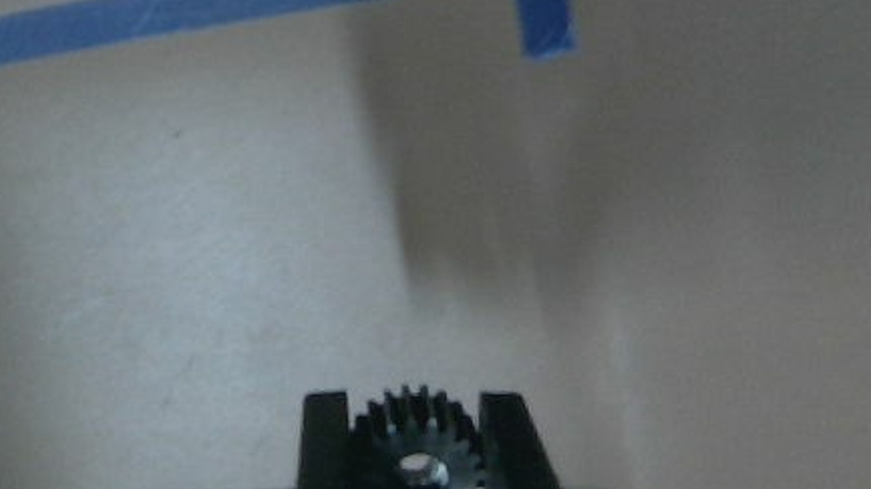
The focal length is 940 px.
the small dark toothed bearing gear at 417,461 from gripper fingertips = 0.5 inches
